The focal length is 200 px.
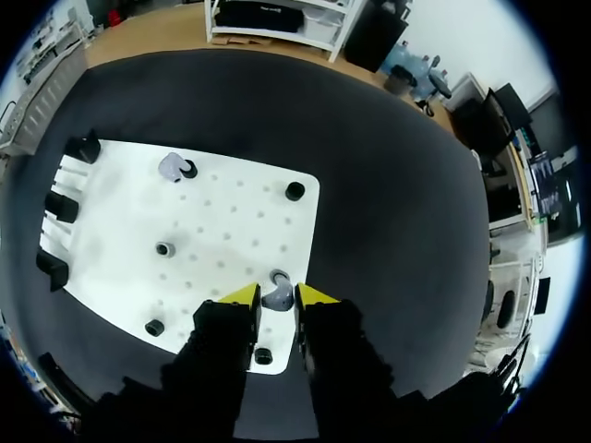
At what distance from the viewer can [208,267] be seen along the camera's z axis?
0.124 meters

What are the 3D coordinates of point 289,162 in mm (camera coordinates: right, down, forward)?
(4, -44, 159)

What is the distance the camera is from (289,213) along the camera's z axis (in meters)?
0.143

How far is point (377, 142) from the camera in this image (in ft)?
0.604

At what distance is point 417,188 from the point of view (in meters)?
0.182

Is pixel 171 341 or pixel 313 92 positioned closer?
pixel 171 341

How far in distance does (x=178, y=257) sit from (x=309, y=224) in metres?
0.099

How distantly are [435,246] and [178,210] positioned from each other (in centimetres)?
25.5

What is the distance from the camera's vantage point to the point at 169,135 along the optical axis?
14.6cm

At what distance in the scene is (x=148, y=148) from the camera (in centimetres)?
13.3

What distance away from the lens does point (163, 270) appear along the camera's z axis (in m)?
0.117

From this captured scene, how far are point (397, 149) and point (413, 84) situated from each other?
1.756 m

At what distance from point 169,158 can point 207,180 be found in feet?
0.129

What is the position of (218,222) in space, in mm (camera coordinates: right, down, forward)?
(-46, 5, 132)

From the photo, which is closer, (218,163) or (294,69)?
(218,163)

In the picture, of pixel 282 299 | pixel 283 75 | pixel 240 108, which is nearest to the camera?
pixel 282 299

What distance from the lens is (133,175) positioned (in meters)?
0.126
